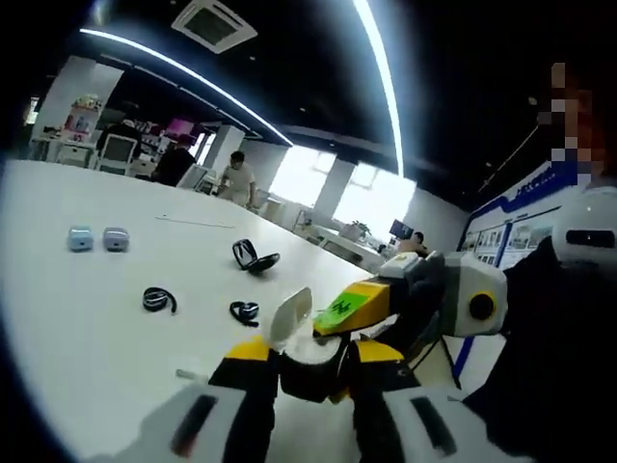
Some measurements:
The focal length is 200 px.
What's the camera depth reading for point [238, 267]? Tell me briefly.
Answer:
Roughly 14.9 inches from the viewpoint.
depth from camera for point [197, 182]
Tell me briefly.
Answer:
It's roughly 79.3 inches from the lens.
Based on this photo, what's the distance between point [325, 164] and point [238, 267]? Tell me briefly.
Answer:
About 206.7 inches, straight-line.
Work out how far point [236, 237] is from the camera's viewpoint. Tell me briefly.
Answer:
Its depth is about 22.1 inches.
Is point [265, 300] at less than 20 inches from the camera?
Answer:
yep
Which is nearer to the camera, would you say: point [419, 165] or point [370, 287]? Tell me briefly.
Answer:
Point [370, 287], by the look of it.
